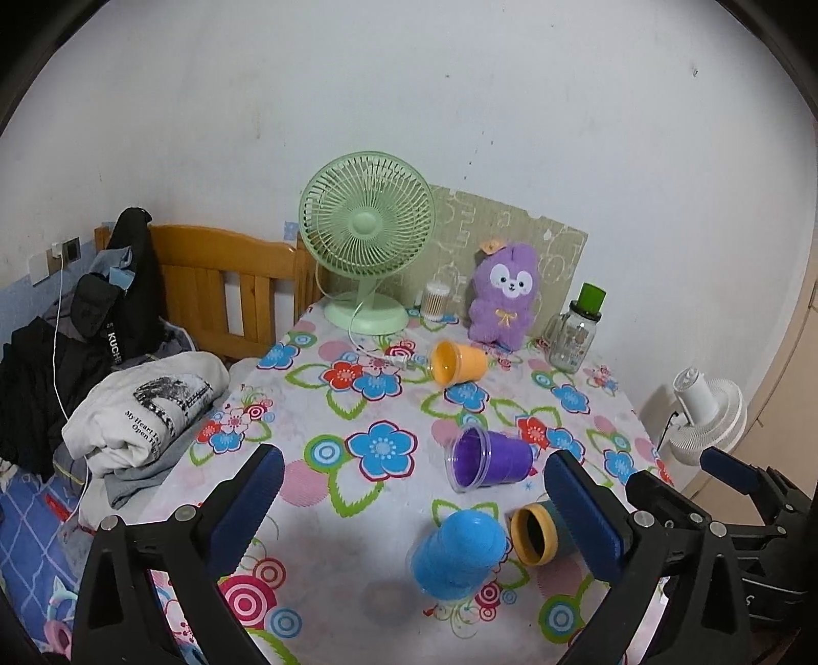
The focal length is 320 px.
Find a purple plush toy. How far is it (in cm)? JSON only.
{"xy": [506, 278], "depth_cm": 60.4}
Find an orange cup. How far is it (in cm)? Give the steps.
Position in the image: (453, 363)
Opposite edges: (430, 367), (485, 354)
Span in the image = √((485 - 430)² + (367 - 354)²) = 57 px
Physical span ≈ 9.2 cm
Distance from the camera = focal length × physical span / span in the image = 320 × 9.2 / 57 = 51.6 cm
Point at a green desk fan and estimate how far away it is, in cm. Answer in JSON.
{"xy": [367, 208], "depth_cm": 42.9}
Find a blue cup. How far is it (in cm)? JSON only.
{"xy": [453, 562], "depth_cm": 18.7}
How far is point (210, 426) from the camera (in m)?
0.33
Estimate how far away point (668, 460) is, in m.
0.70
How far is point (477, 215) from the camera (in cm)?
61.6
